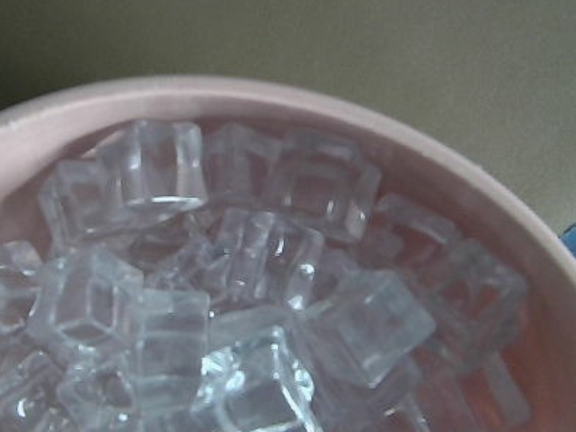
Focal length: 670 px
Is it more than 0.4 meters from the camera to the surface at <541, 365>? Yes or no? no
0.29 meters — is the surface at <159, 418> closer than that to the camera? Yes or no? yes
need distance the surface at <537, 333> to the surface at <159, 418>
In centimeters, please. 9.9
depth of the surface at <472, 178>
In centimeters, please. 13.3
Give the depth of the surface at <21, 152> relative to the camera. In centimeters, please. 15.6
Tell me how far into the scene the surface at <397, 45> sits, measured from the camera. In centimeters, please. 22.4
